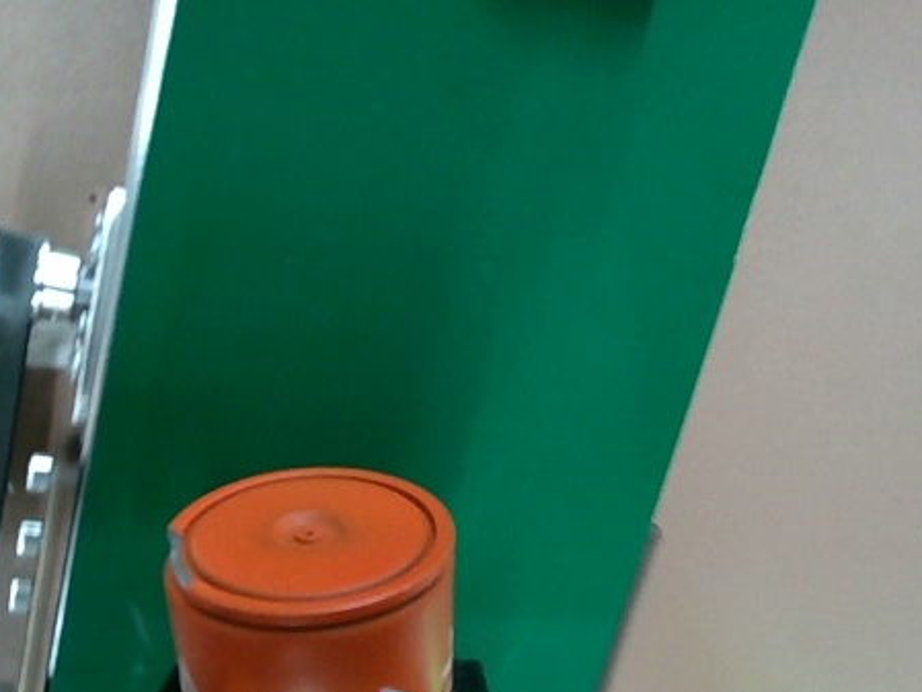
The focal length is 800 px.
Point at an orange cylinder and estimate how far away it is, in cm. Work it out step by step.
Pixel: (311, 578)
Edge pixels: (181, 677), (450, 677)
Span in pixels = 450 − 181 = 269 px
Actual span ≈ 4.1 cm
Distance = focal length × actual span ÷ span in pixels = 800 × 4.1 ÷ 269 = 12.2 cm
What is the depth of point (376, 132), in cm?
16.6
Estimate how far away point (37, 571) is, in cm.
17.4
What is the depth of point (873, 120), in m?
0.306
